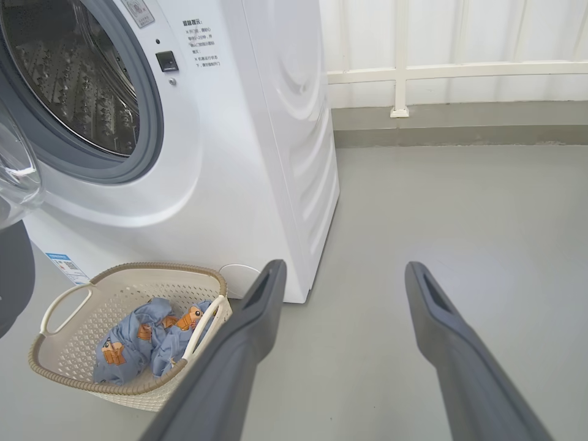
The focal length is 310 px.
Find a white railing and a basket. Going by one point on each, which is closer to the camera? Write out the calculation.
White railing: pixel (405, 72), depth ≈ 104.6 cm
Basket: pixel (133, 282), depth ≈ 58.5 cm
Compare the depths: 58.5 < 104.6
Closer to the camera: basket
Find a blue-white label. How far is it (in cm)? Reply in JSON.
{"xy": [59, 259], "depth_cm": 64.2}
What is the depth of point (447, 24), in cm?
98.8
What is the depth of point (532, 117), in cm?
105.1
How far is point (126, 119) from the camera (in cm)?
54.0
